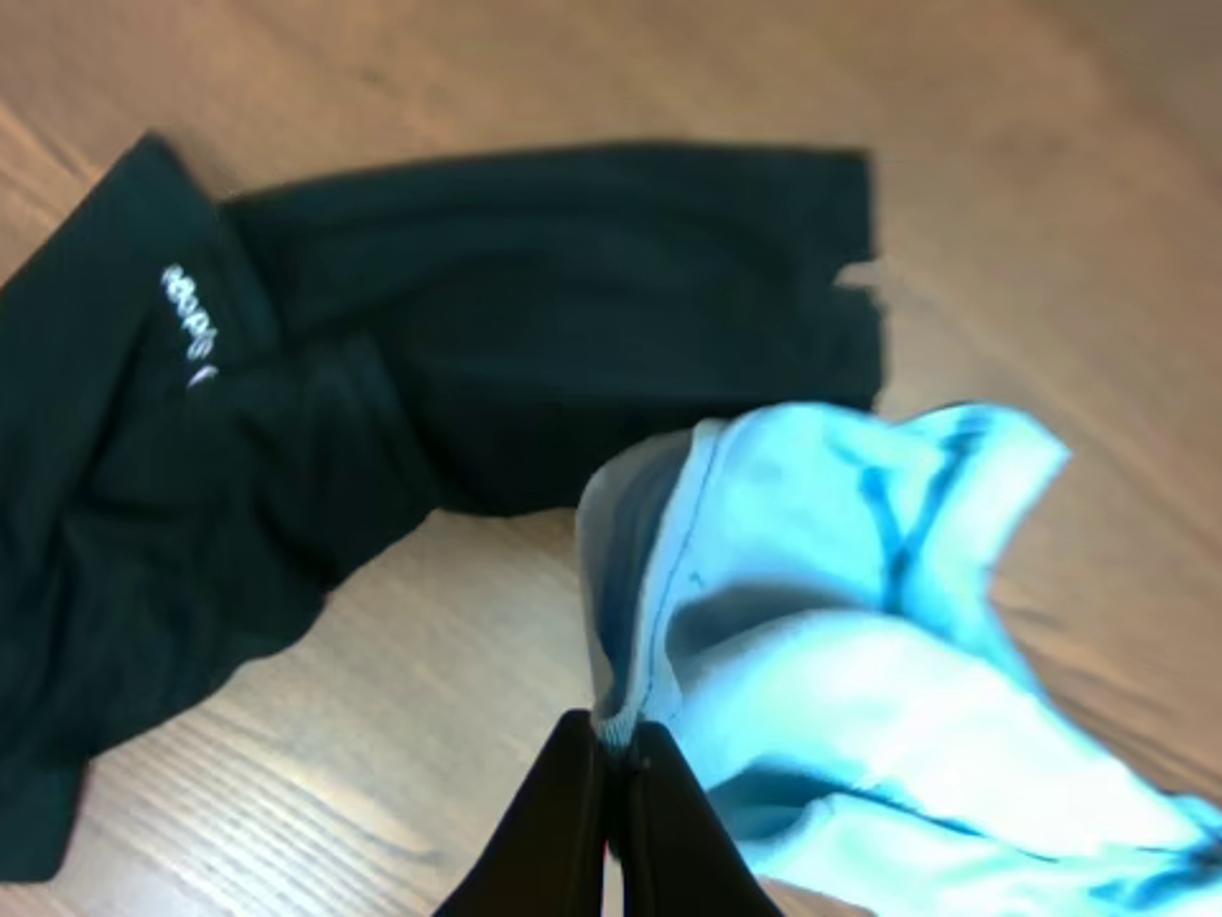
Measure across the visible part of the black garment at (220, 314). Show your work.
True span ≈ 21.1 cm
Edges: (128, 154), (363, 562)
Apparent span = √((363 - 128)² + (562 - 154)²) = 471 px
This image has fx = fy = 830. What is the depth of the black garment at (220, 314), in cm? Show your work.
Distance from the camera = focal length · true span / apparent span = 830 · 21.1 / 471 = 37.2 cm
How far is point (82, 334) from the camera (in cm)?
35.3
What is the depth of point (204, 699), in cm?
38.6
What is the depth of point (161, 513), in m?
0.353
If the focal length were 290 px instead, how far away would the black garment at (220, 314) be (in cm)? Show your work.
Distance from the camera = focal length · true span / apparent span = 290 · 21.1 / 471 = 13.0 cm
